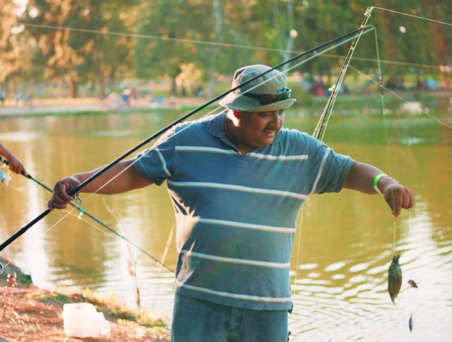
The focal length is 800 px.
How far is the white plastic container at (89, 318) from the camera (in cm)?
444.5
